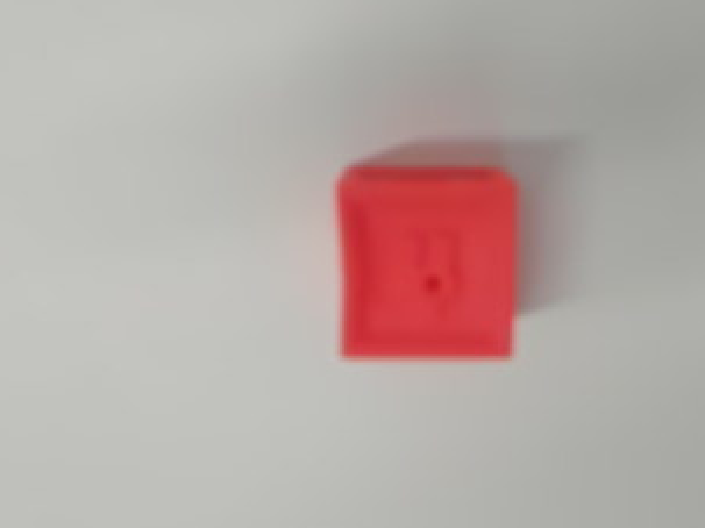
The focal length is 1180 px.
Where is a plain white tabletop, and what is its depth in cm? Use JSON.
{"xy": [5, 322], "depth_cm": 41.7}
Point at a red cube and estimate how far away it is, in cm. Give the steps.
Position in the image: (431, 264)
Opposite edges: (340, 261), (517, 261)
Span in pixels = 517 - 340 = 177 px
Physical span ≈ 5.4 cm
Depth = focal length × physical span / span in pixels = 1180 × 5.4 / 177 = 36.0 cm
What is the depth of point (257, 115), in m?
0.40
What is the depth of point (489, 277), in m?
0.36
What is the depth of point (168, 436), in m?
0.43
